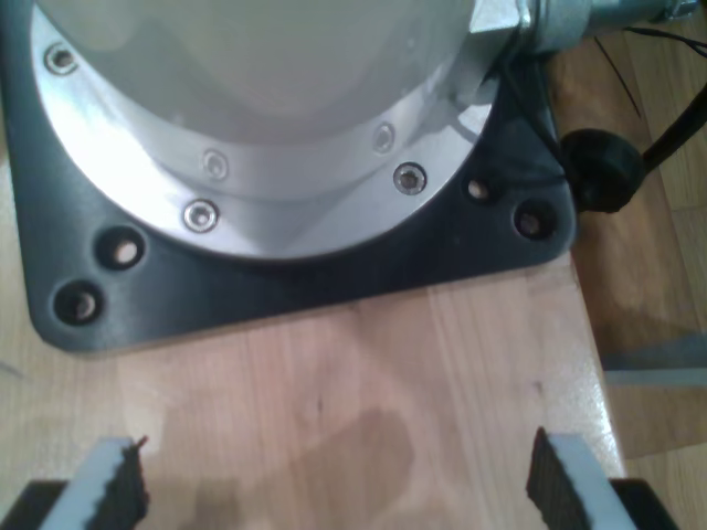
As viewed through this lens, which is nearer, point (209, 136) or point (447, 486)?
point (209, 136)

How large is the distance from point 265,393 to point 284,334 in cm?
1.6

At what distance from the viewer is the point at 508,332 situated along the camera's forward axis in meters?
0.187

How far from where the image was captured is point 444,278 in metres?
0.185

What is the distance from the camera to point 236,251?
17.0cm

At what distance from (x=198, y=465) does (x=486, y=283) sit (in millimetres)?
92

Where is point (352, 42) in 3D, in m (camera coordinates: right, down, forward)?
(0.000, -0.039, 0.116)

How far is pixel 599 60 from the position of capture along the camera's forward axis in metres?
1.062

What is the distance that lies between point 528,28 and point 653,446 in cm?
95.8

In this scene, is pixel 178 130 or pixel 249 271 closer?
pixel 178 130

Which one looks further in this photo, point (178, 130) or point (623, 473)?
point (623, 473)

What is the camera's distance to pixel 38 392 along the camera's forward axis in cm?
17.5

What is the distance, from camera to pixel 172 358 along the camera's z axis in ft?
0.587

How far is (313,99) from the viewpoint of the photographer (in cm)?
13.2

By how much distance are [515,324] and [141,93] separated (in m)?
0.114

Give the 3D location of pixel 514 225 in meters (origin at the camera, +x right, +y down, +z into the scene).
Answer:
(0.045, -0.012, 0.188)

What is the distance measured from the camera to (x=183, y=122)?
14.0cm
